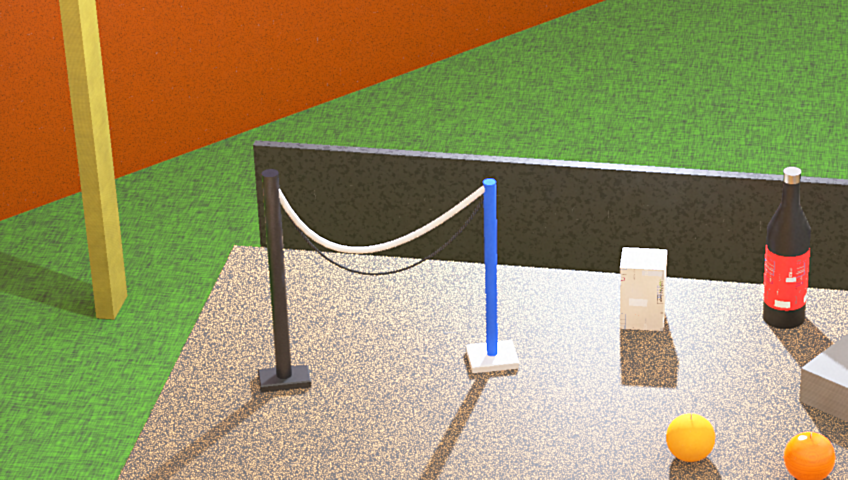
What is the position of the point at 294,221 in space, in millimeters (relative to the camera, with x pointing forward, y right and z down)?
(3939, -216, -31)

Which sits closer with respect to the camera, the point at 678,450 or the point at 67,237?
the point at 678,450

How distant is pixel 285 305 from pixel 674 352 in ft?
2.280

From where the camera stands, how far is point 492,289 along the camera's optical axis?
4055mm

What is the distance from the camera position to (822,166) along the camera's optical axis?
21.192ft

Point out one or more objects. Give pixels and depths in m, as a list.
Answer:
- bottle (787, 258): 4.127 m

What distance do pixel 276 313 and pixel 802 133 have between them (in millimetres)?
2953

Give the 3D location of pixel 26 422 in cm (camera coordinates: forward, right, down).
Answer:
(551.4, -93.0, 42.7)

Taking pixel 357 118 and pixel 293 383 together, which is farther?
pixel 357 118

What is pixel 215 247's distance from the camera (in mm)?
6178

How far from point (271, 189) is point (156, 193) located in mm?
2589

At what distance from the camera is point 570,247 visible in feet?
15.159

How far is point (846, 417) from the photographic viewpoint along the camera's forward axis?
3.948m

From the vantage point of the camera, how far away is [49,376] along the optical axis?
18.627 feet

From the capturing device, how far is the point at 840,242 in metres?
4.502

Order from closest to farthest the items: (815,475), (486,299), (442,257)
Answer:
(815,475)
(486,299)
(442,257)

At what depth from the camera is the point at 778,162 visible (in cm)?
648.6

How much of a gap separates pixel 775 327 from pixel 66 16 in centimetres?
203.8
